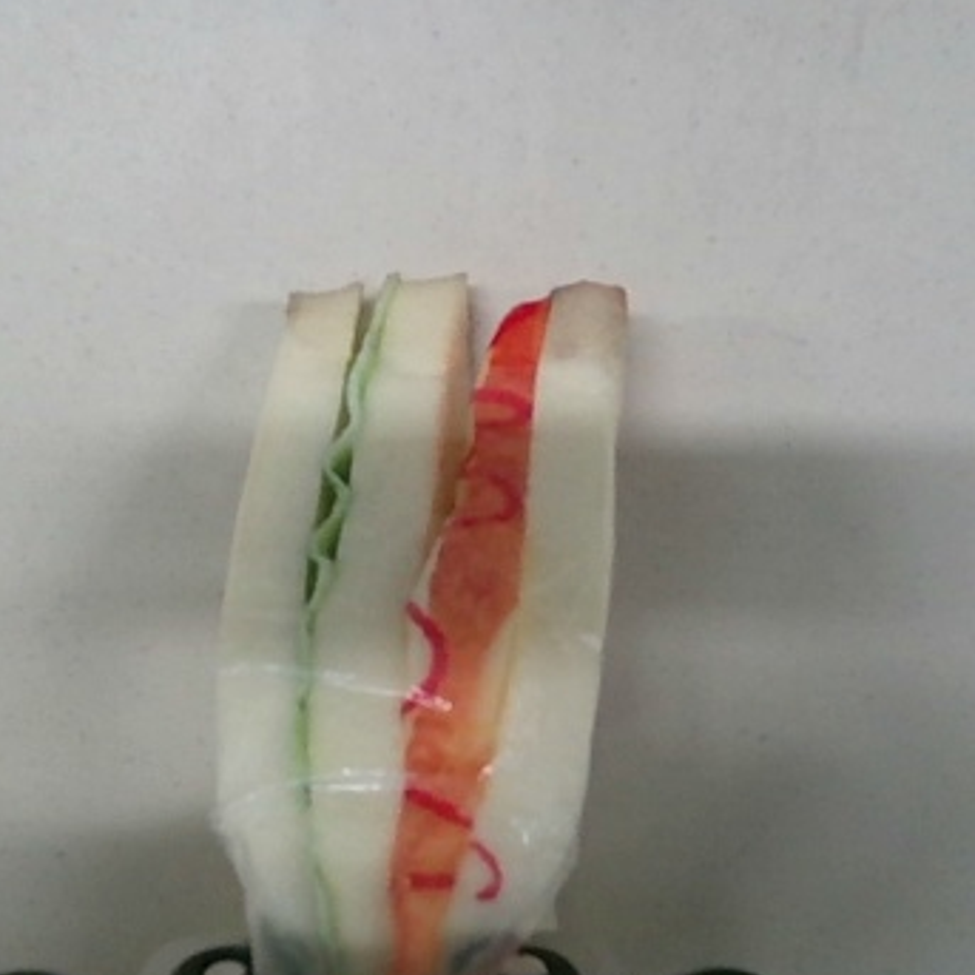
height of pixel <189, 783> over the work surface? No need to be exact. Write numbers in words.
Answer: zero millimetres
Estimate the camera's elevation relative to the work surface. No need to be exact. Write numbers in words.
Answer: one hundred seventy-nine millimetres
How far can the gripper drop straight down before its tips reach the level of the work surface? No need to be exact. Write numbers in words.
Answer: twenty-nine millimetres
